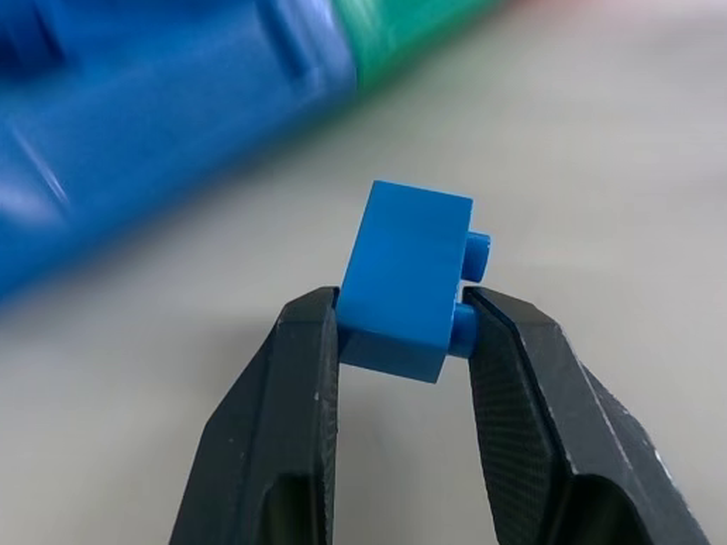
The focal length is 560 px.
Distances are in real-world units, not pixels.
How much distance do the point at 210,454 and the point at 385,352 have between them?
0.114 ft

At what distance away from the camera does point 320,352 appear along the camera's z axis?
0.237 feet

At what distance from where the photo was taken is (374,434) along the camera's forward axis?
93 mm

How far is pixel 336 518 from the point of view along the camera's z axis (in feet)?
0.249

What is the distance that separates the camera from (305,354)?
0.072 metres

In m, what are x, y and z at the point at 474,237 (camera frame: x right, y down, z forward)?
(0.020, -0.006, 0.099)

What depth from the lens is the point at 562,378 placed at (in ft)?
0.220

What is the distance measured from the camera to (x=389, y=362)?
0.091m

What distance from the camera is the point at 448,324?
0.284ft

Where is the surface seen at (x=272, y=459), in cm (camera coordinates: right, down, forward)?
(-1.0, 2.0, 6.0)

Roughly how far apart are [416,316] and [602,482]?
37 millimetres

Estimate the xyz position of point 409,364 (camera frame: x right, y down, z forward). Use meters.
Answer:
(0.007, 0.015, 0.089)

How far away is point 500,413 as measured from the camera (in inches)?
2.92

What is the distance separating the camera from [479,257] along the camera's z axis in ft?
0.327
